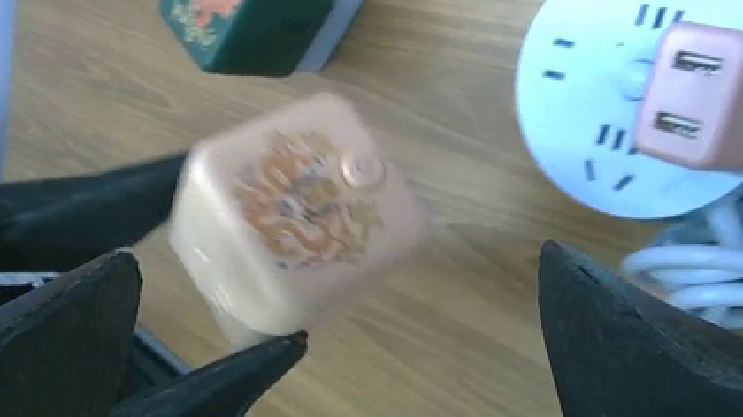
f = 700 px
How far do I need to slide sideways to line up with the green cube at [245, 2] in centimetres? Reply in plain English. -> The TCP must translate sideways to align with the green cube at [245, 2], by 4.5 cm to the left.
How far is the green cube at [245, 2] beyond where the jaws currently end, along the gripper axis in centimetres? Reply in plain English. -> The approach depth from the fingertips to the green cube at [245, 2] is about 17.8 cm.
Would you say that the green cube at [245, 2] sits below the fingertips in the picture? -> No.
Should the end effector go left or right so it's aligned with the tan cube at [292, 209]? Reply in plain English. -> To line up with the tan cube at [292, 209], the gripper must shift left.
